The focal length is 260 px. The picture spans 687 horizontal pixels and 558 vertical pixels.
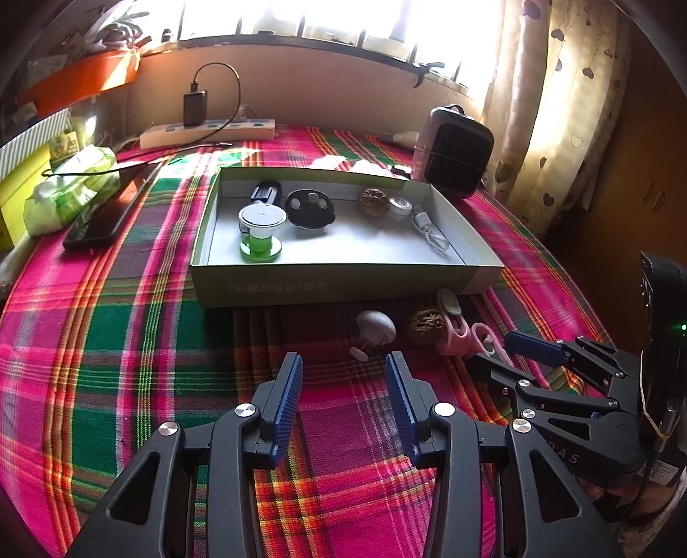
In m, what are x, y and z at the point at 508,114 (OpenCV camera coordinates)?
(0.373, -0.401, 0.410)

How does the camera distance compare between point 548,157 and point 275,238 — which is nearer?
point 275,238

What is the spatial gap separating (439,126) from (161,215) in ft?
1.17

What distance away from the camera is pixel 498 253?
29.7 cm

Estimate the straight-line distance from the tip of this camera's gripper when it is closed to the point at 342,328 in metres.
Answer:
0.04

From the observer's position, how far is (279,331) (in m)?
0.16

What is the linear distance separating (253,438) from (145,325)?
121 millimetres

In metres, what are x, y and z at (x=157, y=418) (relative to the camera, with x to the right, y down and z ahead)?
(-0.097, 0.066, 0.102)

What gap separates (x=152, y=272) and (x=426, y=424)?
20.0cm

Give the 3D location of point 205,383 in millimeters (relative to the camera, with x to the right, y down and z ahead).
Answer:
(-75, 50, 124)

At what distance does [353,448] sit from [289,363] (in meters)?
0.06

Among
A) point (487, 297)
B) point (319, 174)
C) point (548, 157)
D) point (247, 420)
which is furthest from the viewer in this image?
point (548, 157)

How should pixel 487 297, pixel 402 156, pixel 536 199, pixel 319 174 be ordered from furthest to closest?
pixel 536 199 > pixel 402 156 > pixel 319 174 > pixel 487 297

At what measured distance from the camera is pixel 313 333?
162 millimetres

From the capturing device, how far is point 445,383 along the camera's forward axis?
156 millimetres

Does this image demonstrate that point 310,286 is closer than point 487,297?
Yes

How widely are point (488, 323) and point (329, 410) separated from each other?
0.16m

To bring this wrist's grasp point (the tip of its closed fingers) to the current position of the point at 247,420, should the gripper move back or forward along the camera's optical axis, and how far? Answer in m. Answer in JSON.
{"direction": "back", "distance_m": 0.058}

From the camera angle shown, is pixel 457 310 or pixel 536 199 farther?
pixel 536 199

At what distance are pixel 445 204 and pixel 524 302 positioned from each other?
0.461ft

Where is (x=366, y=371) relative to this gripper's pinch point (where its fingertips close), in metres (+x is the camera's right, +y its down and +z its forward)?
(0.014, 0.013, 0.021)

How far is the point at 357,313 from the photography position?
0.18 m

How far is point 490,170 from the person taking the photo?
1.646 feet

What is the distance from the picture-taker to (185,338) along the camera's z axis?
0.14m

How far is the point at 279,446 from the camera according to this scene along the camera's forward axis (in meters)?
0.07

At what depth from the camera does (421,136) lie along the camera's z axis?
1.061 ft

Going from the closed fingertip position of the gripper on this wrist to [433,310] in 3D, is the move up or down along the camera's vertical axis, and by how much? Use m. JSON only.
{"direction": "up", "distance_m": 0.022}
